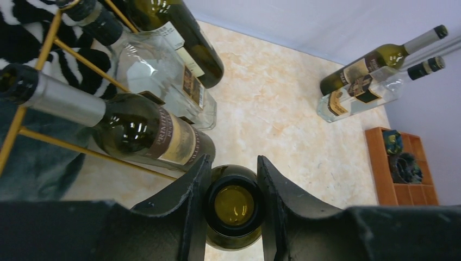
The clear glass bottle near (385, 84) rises 272 mm from the work surface.
